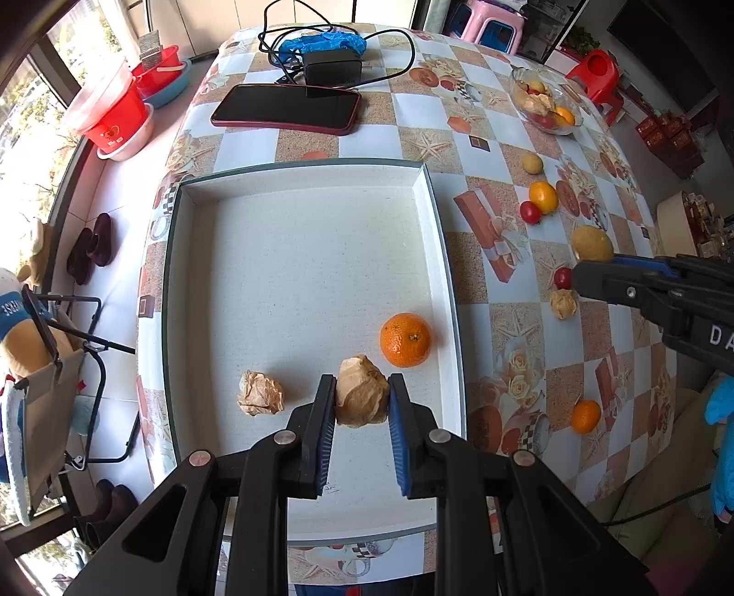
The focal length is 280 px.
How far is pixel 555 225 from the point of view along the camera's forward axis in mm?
241

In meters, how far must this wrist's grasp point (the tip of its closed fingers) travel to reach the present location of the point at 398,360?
0.056

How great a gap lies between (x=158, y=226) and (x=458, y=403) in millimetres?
290

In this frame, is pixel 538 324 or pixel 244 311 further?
pixel 538 324

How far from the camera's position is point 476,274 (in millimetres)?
222

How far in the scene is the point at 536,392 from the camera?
21.0cm

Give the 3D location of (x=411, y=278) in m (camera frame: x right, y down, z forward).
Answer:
(0.040, -0.026, 0.214)

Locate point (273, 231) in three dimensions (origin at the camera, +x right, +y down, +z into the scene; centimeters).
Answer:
(-6.9, -6.4, 20.9)

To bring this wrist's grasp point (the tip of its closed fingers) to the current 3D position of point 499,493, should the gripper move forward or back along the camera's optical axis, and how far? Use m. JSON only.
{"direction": "back", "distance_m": 0.071}

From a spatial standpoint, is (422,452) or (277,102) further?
(277,102)

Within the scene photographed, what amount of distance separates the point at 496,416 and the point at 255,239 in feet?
0.801

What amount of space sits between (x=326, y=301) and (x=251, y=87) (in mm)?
273

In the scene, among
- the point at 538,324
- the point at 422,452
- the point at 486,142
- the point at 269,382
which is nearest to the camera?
the point at 422,452

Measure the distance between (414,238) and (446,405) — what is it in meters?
0.134

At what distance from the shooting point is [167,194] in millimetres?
206

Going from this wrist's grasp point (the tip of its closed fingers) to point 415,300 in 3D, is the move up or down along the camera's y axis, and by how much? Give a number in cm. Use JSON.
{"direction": "up", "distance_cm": 4.4}

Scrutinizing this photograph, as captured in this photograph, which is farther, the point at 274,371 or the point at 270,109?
the point at 270,109

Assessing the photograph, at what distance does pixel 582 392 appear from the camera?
216mm

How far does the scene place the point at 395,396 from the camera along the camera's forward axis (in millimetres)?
96

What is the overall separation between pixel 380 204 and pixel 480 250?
0.312 feet

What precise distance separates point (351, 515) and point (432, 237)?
0.224m

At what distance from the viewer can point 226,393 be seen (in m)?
0.186

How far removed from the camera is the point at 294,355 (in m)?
0.195

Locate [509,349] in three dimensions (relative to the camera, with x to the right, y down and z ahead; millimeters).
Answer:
(127, 31, 214)

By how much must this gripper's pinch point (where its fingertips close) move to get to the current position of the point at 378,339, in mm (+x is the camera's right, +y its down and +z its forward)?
(13, -15, 72)

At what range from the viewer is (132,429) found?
25.05 inches

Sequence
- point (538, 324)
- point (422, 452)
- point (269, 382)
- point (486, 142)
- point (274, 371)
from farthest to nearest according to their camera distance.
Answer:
1. point (486, 142)
2. point (538, 324)
3. point (274, 371)
4. point (269, 382)
5. point (422, 452)
